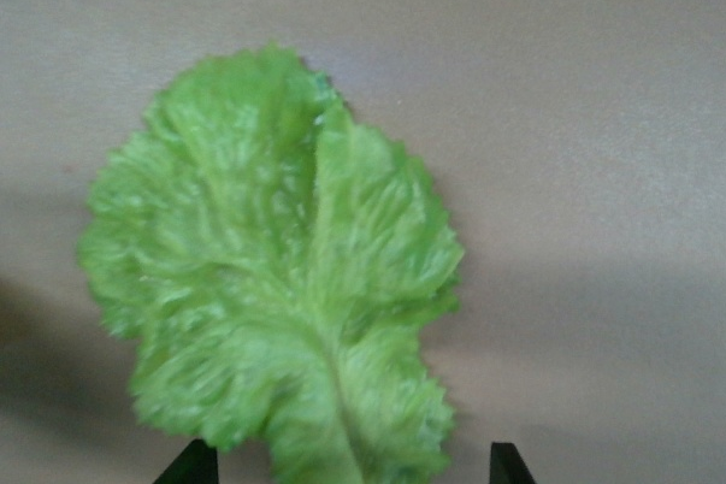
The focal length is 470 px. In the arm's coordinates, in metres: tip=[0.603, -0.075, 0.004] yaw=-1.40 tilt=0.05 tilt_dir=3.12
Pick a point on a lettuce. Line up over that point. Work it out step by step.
Lettuce: at (273, 251)
Going straight down, the gripper lands at: (357, 453)
Gap right in the picture ≈ -0.023 m
Gap up in the picture ≈ 0.073 m
Picture right, in the arm's axes = (cos(yaw), sin(yaw)) = (cos(-1.40), sin(-1.40)) = (0.170, -0.985)
Picture up, in the arm's axes = (-sin(yaw), cos(yaw)) = (0.985, 0.170)
Move = gap right × picture right + gap up × picture up = -0.023 × (0.170, -0.985) + 0.073 × (0.985, 0.170) = (0.068, 0.035) m
Target = tip + move = (0.603, -0.075) + (0.068, 0.035) = (0.671, -0.040) m
Distance to move = √(0.068² + 0.035²) = 0.076 m
Lined up before the move (within 0.02 m)? 0.076 ≥ 0.02, so no
